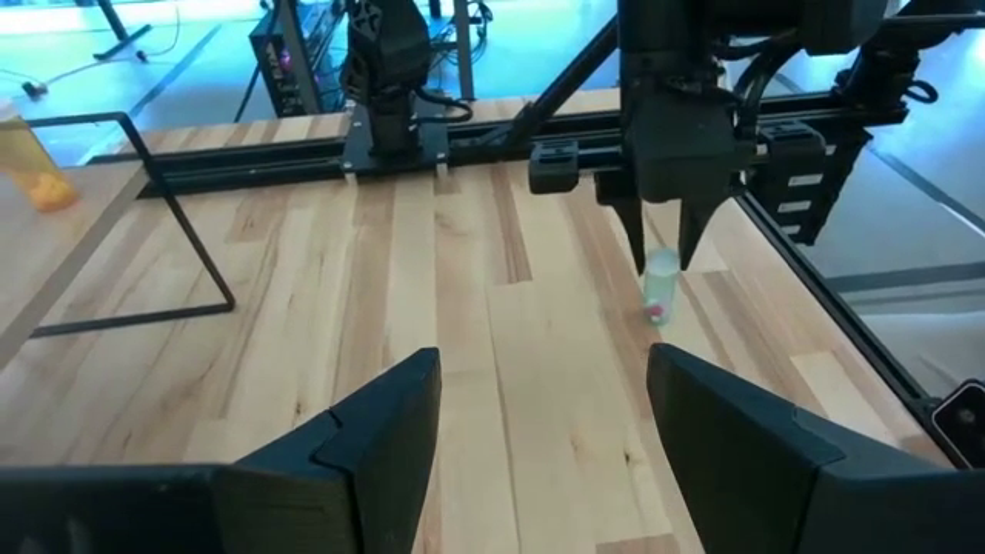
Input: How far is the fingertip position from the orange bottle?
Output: 34.5 centimeters
